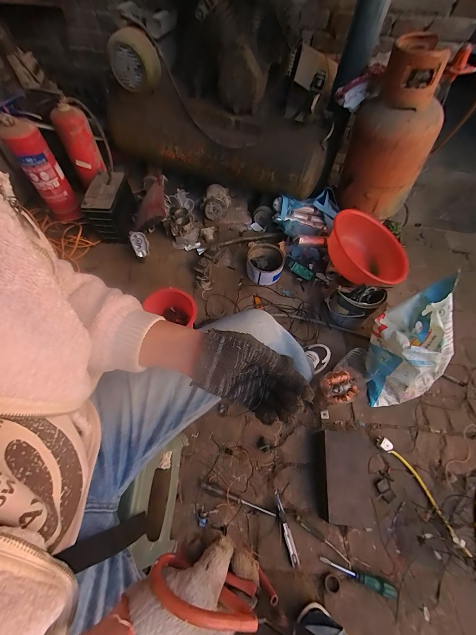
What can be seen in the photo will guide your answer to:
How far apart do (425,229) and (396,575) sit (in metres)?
1.383

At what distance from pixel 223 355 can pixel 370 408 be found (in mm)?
765

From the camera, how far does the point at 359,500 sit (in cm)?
69.6

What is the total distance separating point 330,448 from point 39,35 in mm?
2015

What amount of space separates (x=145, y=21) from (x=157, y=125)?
267 mm

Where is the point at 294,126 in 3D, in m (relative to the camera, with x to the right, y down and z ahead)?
(0.219, -0.743, 1.027)

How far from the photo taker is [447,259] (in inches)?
49.29

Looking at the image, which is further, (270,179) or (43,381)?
(270,179)

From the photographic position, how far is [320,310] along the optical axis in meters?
1.048

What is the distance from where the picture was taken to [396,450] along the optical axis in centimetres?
80.3

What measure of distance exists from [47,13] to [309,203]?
4.477 ft

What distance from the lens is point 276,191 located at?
1.131 metres

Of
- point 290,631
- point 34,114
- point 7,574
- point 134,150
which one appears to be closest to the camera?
point 7,574

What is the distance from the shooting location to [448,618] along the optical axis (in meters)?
0.616

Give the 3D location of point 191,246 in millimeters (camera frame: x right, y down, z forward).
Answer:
(-209, -317, 1179)

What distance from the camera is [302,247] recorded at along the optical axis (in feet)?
3.702

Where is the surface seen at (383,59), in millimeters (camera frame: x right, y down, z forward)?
(558, -988, 1014)

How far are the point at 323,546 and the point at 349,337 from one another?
2.051 ft

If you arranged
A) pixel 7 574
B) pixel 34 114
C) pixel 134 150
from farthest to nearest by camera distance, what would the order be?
pixel 134 150
pixel 34 114
pixel 7 574

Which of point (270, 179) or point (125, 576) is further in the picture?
point (270, 179)

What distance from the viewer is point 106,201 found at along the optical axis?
1.036 m

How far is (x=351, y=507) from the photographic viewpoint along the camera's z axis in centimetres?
68.5

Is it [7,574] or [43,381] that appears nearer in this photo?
[7,574]
